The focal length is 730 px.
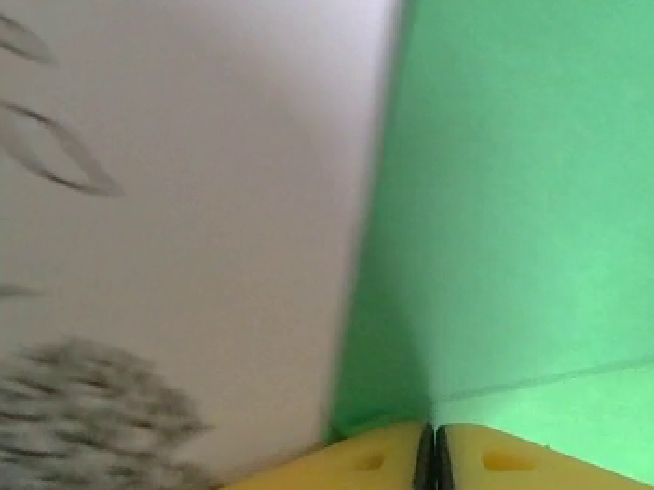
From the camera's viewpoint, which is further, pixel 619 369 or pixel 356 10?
pixel 619 369

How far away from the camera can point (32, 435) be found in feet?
0.225

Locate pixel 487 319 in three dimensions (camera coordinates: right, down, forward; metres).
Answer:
(0.021, 0.010, 0.093)

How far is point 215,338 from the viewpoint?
0.244 feet

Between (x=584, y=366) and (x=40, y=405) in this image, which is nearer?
(x=40, y=405)

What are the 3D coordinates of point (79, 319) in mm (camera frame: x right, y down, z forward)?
(-21, 6, 67)

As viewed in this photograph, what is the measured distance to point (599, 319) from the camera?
4.18 inches

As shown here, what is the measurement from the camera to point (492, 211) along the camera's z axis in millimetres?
87

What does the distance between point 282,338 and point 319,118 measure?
0.024 meters

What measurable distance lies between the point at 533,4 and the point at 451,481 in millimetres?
52

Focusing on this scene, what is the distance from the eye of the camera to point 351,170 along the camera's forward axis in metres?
0.075

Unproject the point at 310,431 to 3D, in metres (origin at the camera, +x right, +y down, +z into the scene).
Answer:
(-0.002, 0.021, 0.085)

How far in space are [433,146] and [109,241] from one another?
35mm

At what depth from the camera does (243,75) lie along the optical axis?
6.6 cm

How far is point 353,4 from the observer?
0.224 ft

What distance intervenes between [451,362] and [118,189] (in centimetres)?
4.8

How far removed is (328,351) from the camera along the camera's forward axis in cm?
8.3

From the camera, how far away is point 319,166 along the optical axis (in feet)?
0.239

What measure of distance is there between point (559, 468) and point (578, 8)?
0.052 meters

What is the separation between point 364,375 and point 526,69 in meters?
0.040
